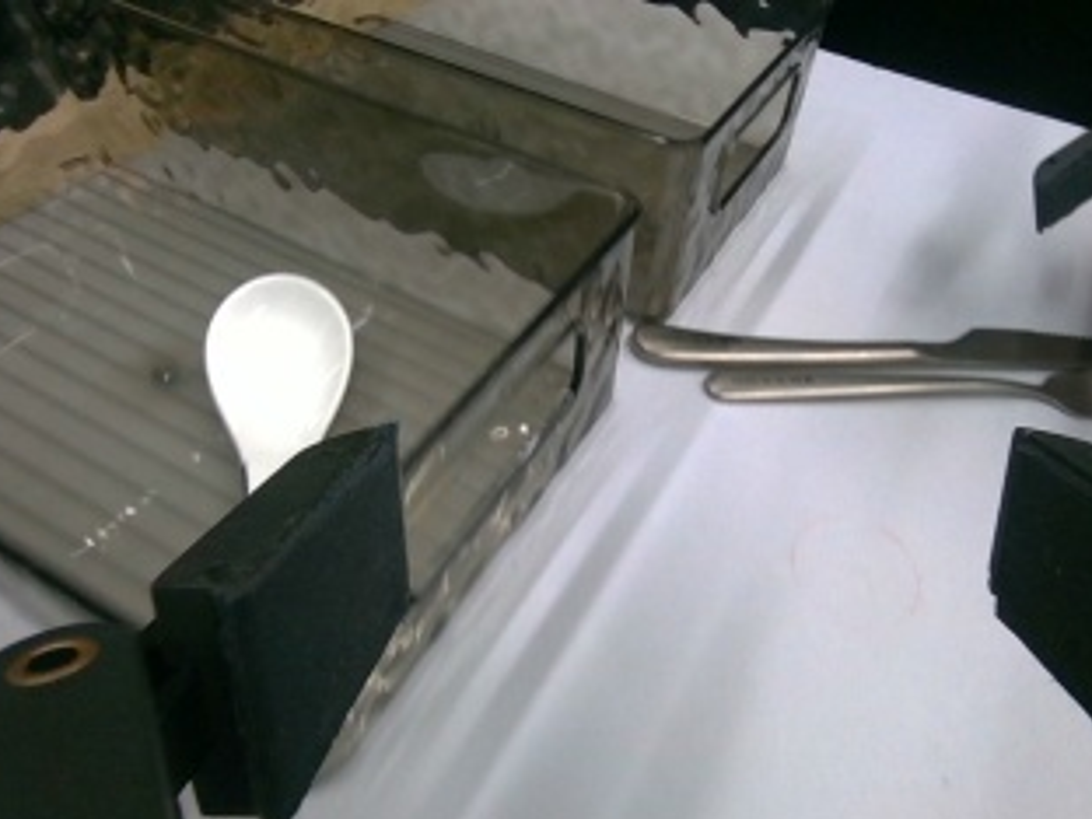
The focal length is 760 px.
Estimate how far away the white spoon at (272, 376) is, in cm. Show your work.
Real span ≈ 4.2 cm
Edge pixels: (215, 399), (352, 345)
Apparent span = √((352 − 215)² + (399 − 345)²) = 147 px
Distance from the camera = focal length × real span ÷ apparent span = 760 × 4.2 ÷ 147 = 21.7 cm
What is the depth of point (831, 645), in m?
0.213
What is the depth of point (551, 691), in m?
0.196
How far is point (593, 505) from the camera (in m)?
0.234
